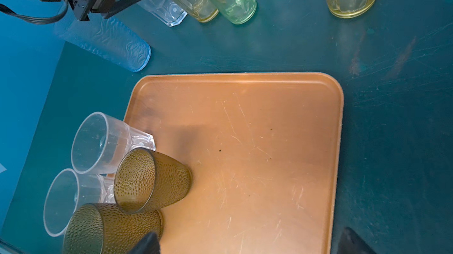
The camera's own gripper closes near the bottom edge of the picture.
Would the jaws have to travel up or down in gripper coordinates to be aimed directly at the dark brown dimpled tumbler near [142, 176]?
down
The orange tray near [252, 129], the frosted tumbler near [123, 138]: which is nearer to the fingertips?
orange tray
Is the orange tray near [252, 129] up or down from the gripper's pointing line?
down
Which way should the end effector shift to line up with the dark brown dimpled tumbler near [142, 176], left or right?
left
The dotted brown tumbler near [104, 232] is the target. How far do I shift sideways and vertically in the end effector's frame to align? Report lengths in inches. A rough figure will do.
left by 6, then down by 5
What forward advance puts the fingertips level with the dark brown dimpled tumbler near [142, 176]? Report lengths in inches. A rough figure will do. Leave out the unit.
6
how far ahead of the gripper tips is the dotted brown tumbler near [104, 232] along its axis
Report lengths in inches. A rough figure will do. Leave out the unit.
4
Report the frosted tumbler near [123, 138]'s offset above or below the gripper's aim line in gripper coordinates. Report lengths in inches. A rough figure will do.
down by 3
